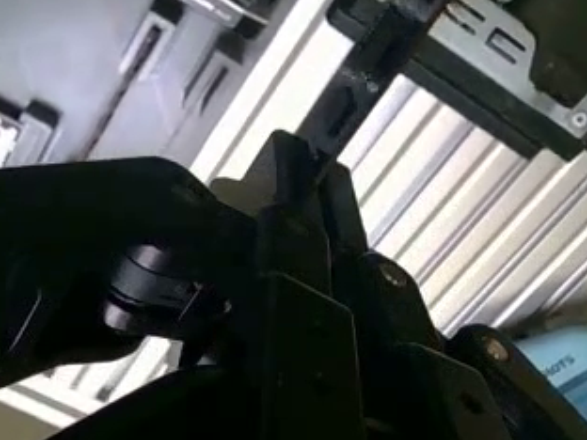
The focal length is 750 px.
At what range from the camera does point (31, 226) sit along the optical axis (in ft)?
0.291

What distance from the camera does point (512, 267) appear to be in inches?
17.66

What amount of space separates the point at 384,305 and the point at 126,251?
0.039 meters

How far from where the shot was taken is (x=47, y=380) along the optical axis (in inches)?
19.19

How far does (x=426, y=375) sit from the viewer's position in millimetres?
92

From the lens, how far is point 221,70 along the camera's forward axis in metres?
0.367

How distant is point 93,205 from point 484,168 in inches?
13.51

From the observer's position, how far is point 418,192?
0.422 meters

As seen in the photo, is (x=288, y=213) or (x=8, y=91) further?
(x=8, y=91)

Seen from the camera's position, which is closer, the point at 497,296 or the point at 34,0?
the point at 34,0

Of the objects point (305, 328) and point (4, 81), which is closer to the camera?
point (305, 328)

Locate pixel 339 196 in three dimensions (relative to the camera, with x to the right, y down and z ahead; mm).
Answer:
(9, -5, 143)

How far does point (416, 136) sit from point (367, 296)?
0.984 feet

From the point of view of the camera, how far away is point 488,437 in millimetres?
84

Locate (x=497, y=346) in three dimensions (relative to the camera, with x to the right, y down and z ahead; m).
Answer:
(0.031, 0.019, 0.115)

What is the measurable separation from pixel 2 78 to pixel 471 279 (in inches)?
11.32

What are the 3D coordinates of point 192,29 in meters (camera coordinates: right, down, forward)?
(-0.050, -0.094, 0.364)

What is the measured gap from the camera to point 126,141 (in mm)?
395

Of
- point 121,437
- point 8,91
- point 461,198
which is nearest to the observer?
point 121,437

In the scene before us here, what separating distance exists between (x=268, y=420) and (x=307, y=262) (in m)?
0.038

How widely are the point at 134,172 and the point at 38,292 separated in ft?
0.090

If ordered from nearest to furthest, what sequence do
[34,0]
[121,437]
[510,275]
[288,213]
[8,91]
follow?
1. [121,437]
2. [288,213]
3. [34,0]
4. [8,91]
5. [510,275]

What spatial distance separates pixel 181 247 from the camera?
103mm
